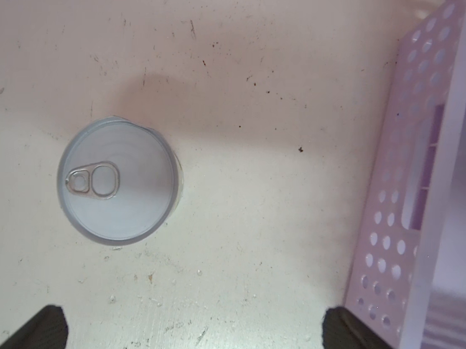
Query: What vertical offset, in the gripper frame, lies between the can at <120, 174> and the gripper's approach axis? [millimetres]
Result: up by 4 mm
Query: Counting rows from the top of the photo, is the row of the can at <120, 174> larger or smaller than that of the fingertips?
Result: smaller
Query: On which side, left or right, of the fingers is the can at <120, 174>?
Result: left
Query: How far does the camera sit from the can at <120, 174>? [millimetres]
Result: 175 mm
